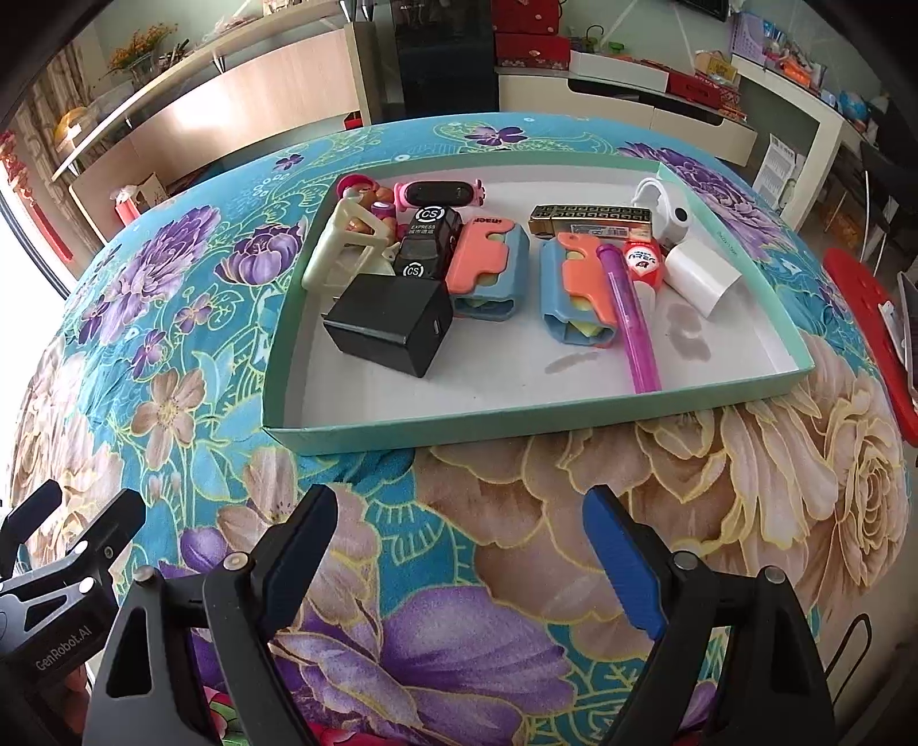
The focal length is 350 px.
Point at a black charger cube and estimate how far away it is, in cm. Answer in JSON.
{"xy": [393, 322], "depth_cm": 15.2}
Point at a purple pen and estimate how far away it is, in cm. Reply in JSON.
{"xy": [632, 327], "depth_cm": 14.7}
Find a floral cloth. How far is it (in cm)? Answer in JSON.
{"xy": [460, 612], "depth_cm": 11.9}
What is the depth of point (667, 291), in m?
0.188
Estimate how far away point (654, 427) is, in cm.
15.0
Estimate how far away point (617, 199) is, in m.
0.244
